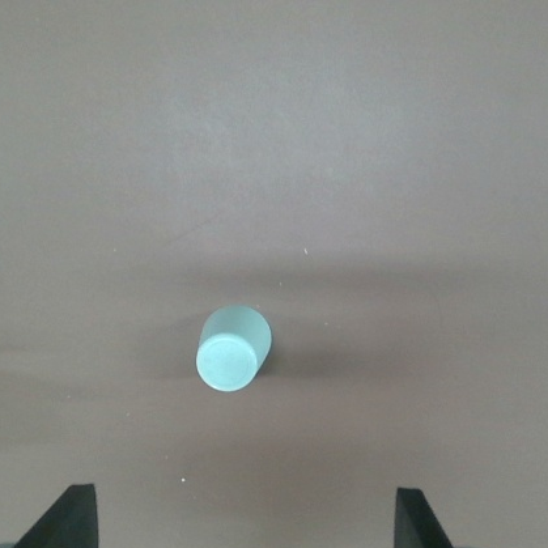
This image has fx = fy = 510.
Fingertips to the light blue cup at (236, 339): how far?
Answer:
around 0.300 meters
